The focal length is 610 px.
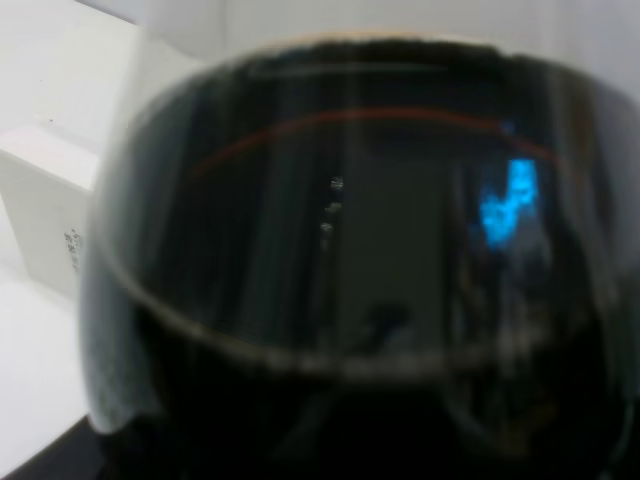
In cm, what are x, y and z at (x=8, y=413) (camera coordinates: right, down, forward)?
(-11.6, 6.4, 22.7)

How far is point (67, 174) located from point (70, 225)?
0.96 inches

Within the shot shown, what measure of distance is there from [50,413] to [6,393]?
20 mm

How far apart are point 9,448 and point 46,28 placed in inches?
14.12

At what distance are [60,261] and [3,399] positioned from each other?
0.183ft

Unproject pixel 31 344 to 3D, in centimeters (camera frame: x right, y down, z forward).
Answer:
(-11.8, 4.2, 25.1)

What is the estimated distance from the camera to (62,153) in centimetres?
21.7

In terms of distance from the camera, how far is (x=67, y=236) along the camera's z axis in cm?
23.2

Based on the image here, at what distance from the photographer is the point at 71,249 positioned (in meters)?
0.237

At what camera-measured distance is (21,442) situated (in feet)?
0.719

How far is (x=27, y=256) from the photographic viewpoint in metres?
0.259

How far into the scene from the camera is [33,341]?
0.253 meters

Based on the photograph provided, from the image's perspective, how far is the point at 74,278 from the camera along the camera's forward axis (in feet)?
0.832

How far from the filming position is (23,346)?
250 mm

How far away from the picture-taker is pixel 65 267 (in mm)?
249

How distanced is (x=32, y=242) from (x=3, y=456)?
0.082 m

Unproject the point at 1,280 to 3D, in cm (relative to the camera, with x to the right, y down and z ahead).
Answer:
(-14.3, 1.8, 27.5)
